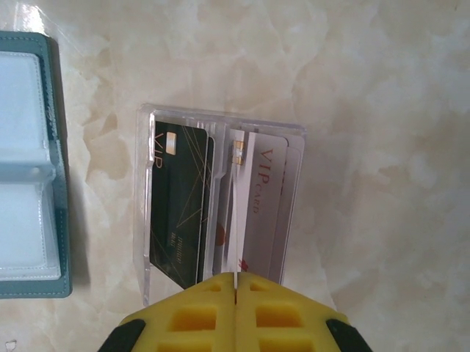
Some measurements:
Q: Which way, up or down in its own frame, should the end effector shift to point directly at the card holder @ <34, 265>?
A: Down
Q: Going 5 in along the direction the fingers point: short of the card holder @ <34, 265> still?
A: No
